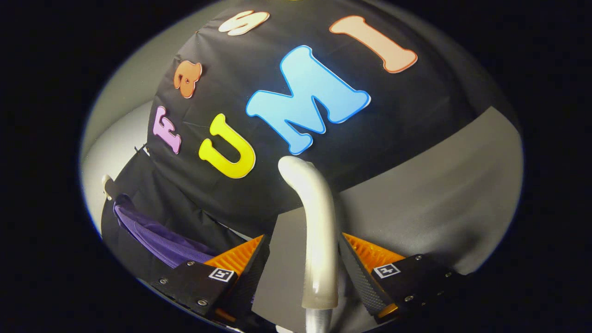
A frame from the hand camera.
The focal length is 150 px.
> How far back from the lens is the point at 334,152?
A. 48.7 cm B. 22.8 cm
A
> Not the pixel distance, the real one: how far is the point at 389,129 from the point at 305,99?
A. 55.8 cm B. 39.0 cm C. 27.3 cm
C
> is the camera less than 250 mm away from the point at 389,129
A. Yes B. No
B
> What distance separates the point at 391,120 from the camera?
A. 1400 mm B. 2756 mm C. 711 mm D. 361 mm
D
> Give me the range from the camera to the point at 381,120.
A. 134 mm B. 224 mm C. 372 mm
C
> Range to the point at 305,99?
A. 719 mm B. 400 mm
B
